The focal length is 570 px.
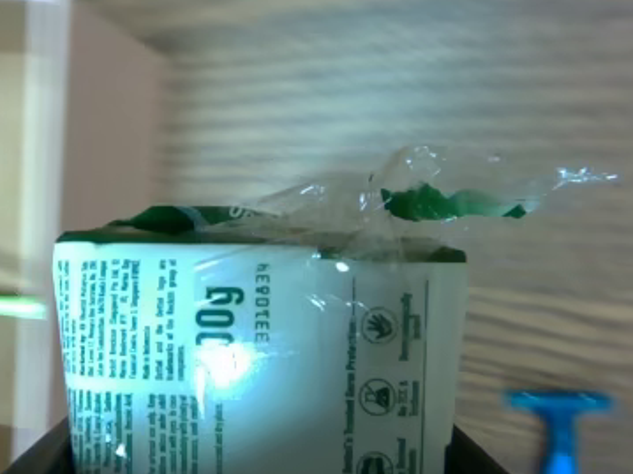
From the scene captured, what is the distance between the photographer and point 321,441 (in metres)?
0.07

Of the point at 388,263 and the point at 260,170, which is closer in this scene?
the point at 388,263

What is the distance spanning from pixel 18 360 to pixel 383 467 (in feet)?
0.82

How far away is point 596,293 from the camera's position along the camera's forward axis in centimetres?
25.3

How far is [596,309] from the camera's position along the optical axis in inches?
9.99

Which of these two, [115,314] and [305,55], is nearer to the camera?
[115,314]

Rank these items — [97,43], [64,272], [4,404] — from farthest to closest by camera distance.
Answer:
[4,404] > [97,43] > [64,272]

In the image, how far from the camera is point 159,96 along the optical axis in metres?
0.25

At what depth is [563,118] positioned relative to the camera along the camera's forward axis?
0.25 m

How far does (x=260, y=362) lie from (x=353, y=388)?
12 mm

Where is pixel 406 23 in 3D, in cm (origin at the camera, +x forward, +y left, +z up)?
(24.6, -3.7, 9.0)

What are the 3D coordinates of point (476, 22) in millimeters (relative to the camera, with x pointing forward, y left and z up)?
(244, -66, 89)

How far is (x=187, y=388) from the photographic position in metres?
0.07

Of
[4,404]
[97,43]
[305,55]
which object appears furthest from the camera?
[4,404]

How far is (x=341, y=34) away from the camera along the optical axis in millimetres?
247

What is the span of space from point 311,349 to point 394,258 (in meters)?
0.02

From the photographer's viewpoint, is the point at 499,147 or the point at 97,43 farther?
the point at 499,147

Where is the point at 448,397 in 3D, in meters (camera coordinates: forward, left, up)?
(0.074, -0.016, -0.020)

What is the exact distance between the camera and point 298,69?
0.25 metres

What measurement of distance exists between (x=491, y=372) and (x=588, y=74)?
0.428 feet

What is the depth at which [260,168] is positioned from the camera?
0.25 m

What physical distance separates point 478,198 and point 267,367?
198 mm

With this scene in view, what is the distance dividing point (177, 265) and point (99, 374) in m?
0.02
